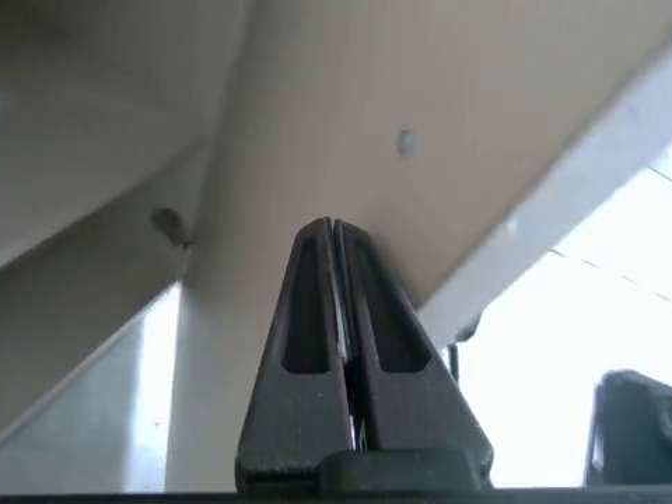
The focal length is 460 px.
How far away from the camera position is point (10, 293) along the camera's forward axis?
56.3 cm

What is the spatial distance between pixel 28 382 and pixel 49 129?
11.99 inches

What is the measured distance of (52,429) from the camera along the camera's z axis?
1.966 feet

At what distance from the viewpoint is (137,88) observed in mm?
495

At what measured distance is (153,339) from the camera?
2.410ft

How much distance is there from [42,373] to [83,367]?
0.048m

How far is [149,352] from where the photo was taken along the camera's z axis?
726 mm

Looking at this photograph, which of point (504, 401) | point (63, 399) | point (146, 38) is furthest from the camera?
point (504, 401)

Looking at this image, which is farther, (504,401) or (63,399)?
(504,401)

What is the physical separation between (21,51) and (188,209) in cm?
24.6

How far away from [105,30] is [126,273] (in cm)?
34.1

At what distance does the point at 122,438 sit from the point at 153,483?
79mm

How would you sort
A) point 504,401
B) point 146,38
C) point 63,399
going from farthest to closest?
point 504,401 → point 63,399 → point 146,38

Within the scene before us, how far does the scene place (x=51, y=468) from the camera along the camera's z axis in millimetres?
572

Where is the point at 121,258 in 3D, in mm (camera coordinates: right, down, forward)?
(-327, 9, 669)

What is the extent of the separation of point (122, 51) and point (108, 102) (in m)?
0.058

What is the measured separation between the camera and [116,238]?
0.672 meters

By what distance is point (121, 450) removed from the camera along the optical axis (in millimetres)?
632

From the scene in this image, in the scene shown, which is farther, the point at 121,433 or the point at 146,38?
the point at 121,433

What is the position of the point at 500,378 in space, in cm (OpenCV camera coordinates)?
(36.0, 27.9, 103.0)

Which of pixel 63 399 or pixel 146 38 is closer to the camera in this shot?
pixel 146 38

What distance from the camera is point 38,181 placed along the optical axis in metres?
0.379

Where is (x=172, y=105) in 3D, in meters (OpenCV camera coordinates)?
(-0.181, -0.162, 0.493)
